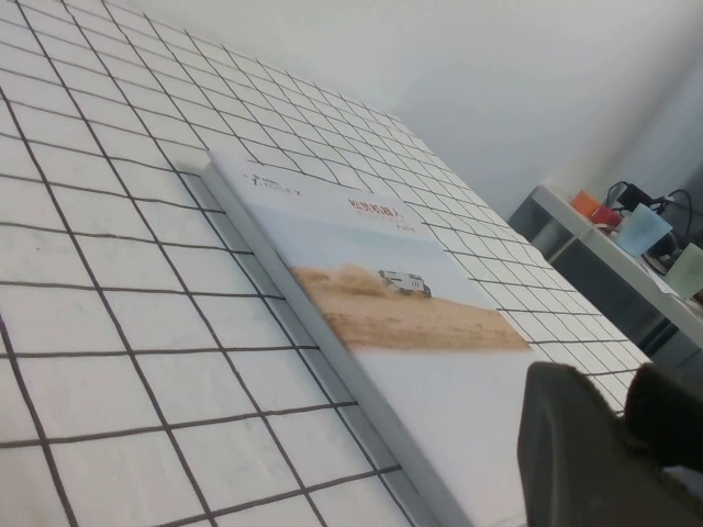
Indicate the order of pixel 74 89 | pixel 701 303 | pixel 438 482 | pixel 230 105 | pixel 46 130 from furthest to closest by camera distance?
pixel 701 303, pixel 230 105, pixel 74 89, pixel 46 130, pixel 438 482

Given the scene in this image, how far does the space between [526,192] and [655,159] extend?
40.4 centimetres

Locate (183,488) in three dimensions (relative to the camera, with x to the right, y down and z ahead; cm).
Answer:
(-5.8, 7.8, 24.3)

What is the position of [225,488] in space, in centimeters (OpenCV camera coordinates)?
(-4.5, 8.2, 25.4)

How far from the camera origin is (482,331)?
0.468 metres

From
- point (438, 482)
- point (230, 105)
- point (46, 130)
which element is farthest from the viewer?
point (230, 105)

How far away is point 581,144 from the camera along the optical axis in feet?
4.220

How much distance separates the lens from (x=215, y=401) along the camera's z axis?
0.943 feet

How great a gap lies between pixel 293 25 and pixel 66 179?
490mm

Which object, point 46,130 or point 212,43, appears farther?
point 212,43

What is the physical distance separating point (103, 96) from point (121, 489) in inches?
12.64

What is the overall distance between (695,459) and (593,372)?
520mm

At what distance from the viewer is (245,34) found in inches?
29.56

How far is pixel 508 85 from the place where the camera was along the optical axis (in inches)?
41.47

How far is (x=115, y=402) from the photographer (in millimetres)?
257

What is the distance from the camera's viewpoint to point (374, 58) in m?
0.874

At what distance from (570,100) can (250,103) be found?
2.410 feet

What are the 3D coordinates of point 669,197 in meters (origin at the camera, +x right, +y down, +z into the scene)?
(0.732, -0.171, 1.514)

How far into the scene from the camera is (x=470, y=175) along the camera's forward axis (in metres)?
1.157

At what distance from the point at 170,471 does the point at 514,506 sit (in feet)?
0.545

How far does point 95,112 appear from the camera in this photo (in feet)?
1.438

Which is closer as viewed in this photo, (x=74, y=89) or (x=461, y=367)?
(x=461, y=367)

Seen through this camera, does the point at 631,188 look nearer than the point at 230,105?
No
